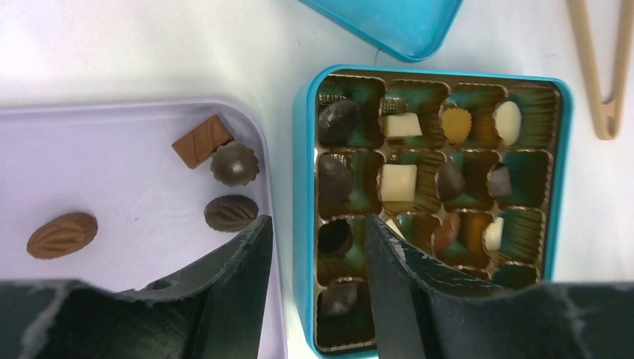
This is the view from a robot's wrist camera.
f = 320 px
From where the picture was taken, the leaf-shaped chocolate at pixel (231,213) is about 216 millimeters away.
Between the lavender tray at pixel (113,149) and point (449,50), the more distant from the lens is point (449,50).
Weighing point (221,165) against point (492,40) for camera distance, the nearer is point (221,165).
The distance between the camera and the teal box at pixel (303,188) comes out to 196 millimeters.
From the teal box at pixel (303,188) to point (453,259) it is 127 millimeters.
The picture puts point (355,193) at a depth of 216 millimeters.
In this image, the depth of point (453,259) is roughly 237 millimeters.
